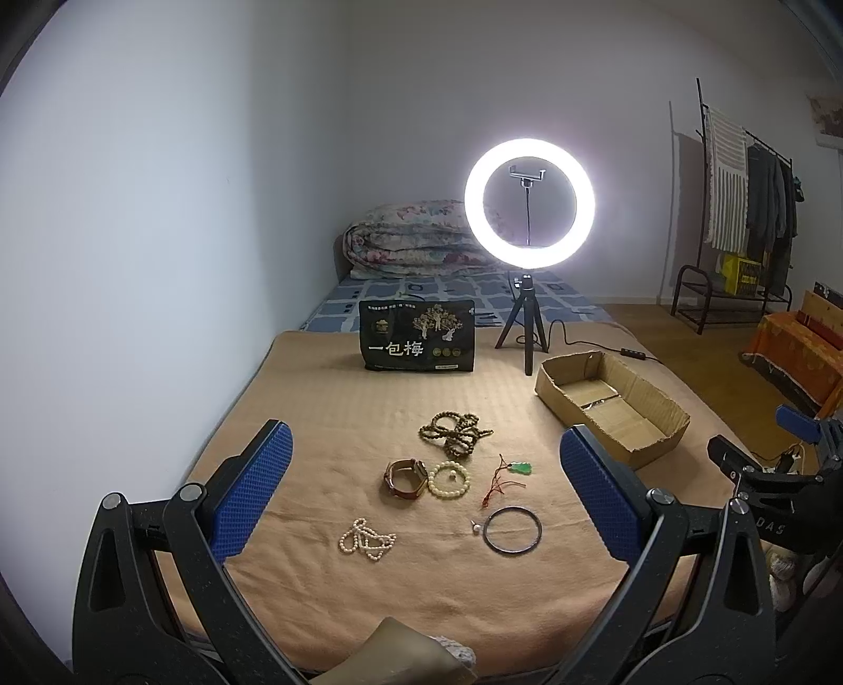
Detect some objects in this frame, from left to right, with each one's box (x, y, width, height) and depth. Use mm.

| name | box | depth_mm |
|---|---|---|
| white pearl necklace | [339, 517, 58, 45] | 335 |
| floral folded quilt | [344, 200, 162, 79] | 1375 |
| black package bag | [359, 300, 116, 71] | 670 |
| brown wristwatch | [384, 459, 44, 41] | 420 |
| ring light | [465, 139, 130, 130] | 624 |
| green jade pendant | [508, 462, 24, 13] | 421 |
| cardboard box | [535, 351, 155, 118] | 469 |

